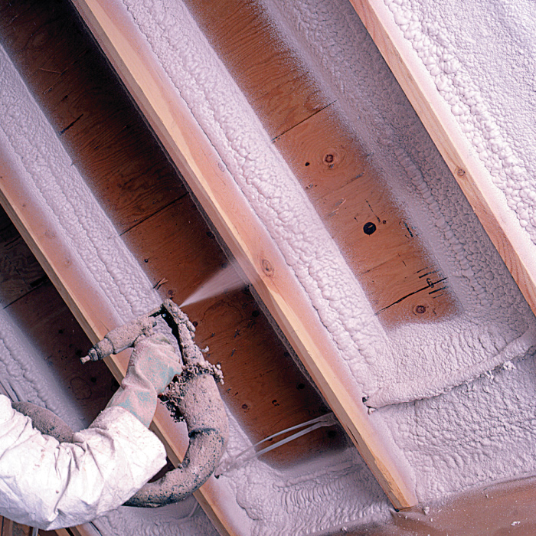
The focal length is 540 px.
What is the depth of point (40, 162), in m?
1.60
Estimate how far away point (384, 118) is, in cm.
143.4
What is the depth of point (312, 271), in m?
1.50
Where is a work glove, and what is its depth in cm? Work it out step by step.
Position in the image: (147, 377)
Opposite edges: (131, 413), (165, 337)
Apparent span = sqrt((165 - 131)^2 + (413 - 337)^2) = 83 px
True span: about 18.0 cm
Depth = focal length * true span / apparent span = 540 * 18.0 / 83 = 117.1 cm
